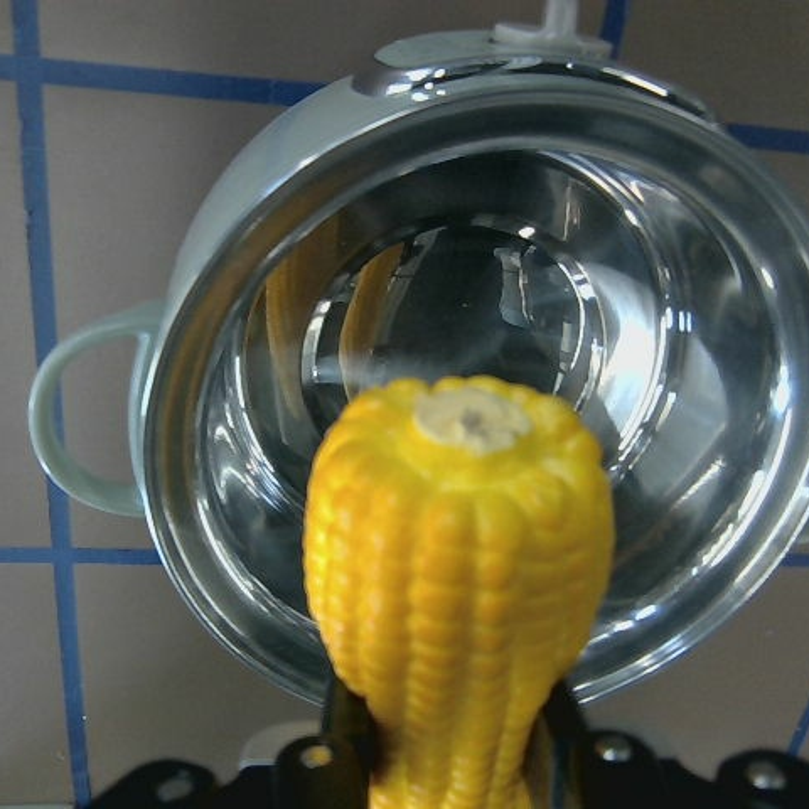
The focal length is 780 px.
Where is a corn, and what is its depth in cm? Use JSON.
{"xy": [459, 535], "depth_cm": 10.6}
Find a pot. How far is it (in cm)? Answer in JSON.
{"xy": [526, 211], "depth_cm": 31.6}
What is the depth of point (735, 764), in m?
0.11
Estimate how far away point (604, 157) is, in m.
0.23
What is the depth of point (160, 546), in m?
0.26
